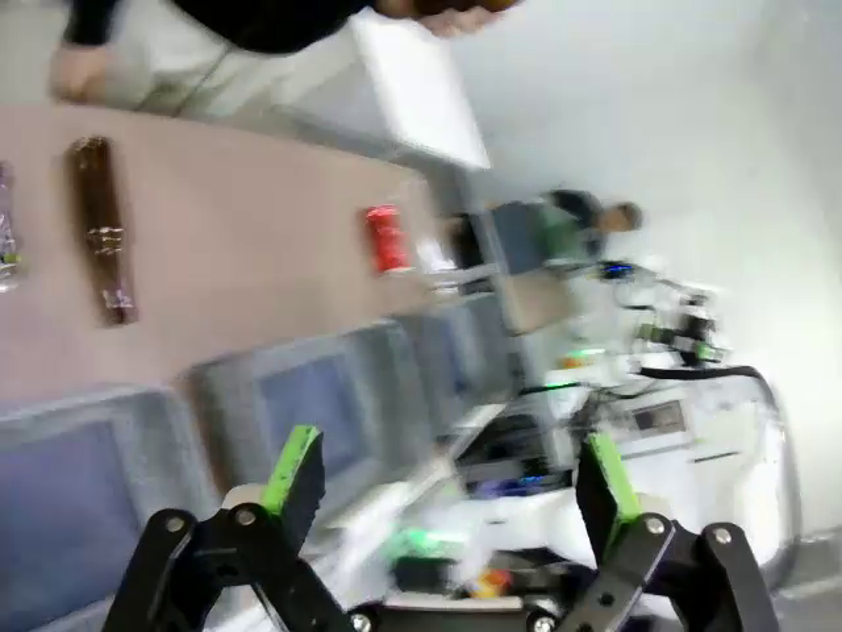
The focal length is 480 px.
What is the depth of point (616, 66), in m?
2.71
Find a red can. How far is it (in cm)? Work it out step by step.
Pixel: (382, 217)
Opposite edges: (380, 205), (394, 271)
Size in pixels = √((394 - 380)² + (271 - 205)²) = 67 px
Actual size ≈ 12.5 cm
Distance = focal length × actual size / size in pixels = 480 × 12.5 / 67 = 89.6 cm
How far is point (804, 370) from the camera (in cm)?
276.7
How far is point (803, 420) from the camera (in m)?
2.80
